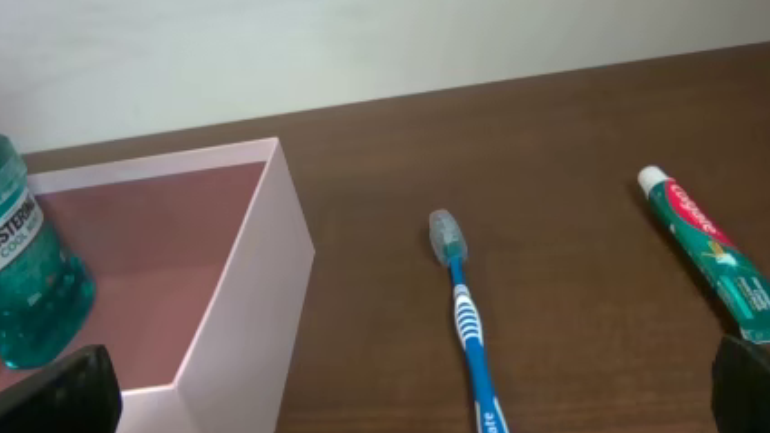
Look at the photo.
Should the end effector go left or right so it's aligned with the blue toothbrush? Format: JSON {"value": "right"}
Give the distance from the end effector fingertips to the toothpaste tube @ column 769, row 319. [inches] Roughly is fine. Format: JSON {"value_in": 10}
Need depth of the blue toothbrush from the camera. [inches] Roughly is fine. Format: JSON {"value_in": 14}
